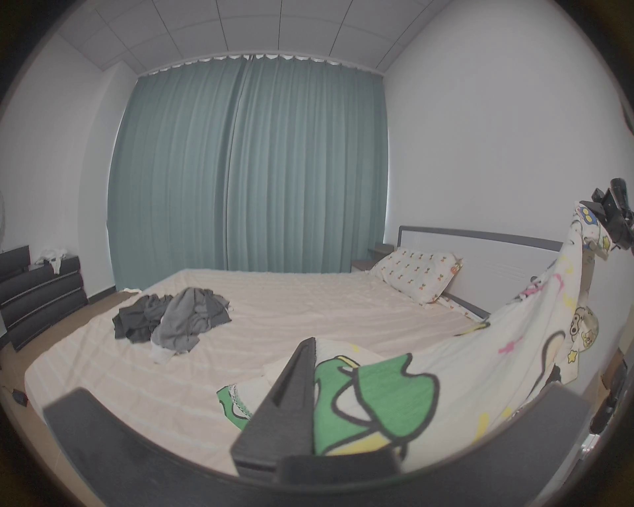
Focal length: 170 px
How far from point (300, 197) is point (335, 227)? (Unit: metres) Round it. Answer: 0.5 meters
Range to point (433, 253)? (Unit: metres) Round it. Answer: 1.0 meters
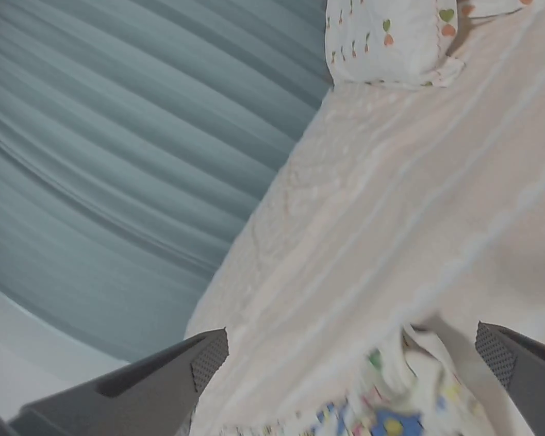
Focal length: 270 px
How far from point (283, 365) is point (531, 182)? (Unit: metres) Round it. Answer: 0.4 meters
Range to point (326, 311)? (Unit: metres) Round it. Answer: 0.3 meters
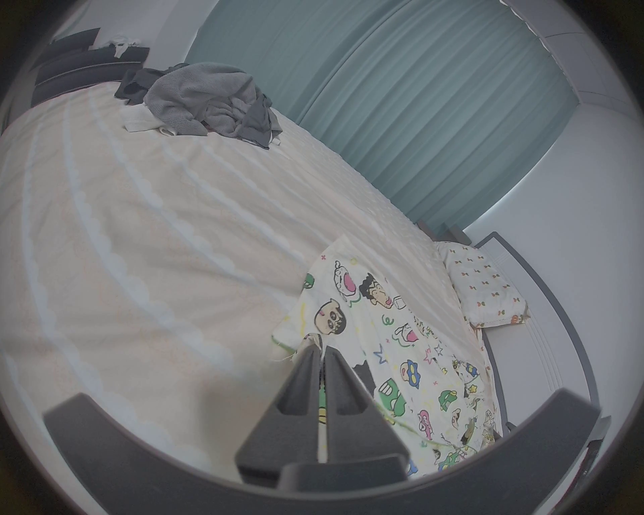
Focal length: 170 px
How far from point (428, 155) is point (250, 252)? (Unit: metres) Round it. Answer: 1.5 meters
Range to point (250, 252)? (Unit: metres) Round it. Answer: 0.2 meters
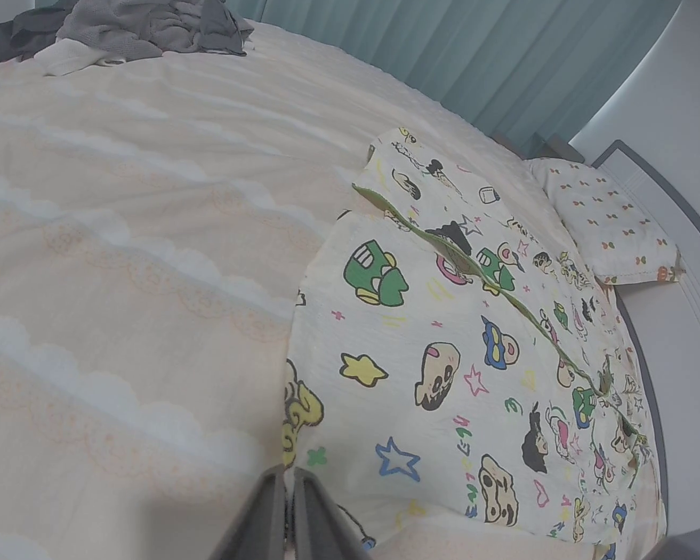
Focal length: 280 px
How far from point (490, 161) is point (322, 283)? (Unit: metres) Round it. Answer: 0.7 meters
Range to point (306, 427)? (Unit: metres) Round it. Answer: 0.1 meters
